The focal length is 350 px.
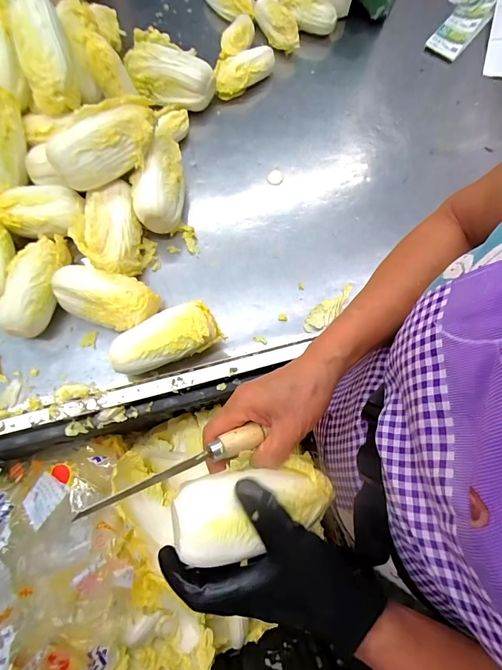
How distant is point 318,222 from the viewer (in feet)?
1.867

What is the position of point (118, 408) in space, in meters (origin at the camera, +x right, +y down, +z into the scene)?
(-0.175, 0.098, 0.455)

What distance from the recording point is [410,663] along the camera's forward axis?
0.227m

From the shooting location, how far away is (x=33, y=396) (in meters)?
0.467

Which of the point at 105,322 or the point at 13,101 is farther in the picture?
the point at 13,101

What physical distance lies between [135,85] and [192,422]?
578 mm

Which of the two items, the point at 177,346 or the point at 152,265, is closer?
the point at 177,346

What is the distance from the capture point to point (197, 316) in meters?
0.444

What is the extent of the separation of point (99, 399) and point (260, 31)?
0.770 m

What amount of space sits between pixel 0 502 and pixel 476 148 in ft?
3.034

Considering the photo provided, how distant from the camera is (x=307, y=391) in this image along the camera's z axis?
11.70 inches

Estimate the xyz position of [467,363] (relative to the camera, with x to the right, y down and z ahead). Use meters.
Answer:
(0.120, 0.016, 0.195)

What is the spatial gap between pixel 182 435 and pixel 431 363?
1.423 ft

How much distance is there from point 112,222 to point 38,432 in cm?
29.8

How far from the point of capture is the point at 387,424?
26.8 cm

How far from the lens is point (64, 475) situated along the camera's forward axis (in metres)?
0.445

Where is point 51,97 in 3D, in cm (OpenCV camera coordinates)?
(-29.2, -34.7, 50.9)

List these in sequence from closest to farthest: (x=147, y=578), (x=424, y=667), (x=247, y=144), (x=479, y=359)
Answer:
1. (x=479, y=359)
2. (x=424, y=667)
3. (x=147, y=578)
4. (x=247, y=144)

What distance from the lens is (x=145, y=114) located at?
0.474 meters

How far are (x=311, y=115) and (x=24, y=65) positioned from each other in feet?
1.500

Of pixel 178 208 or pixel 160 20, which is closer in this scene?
pixel 178 208

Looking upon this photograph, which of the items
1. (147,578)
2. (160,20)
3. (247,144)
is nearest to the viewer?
(147,578)

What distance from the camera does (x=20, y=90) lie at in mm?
537
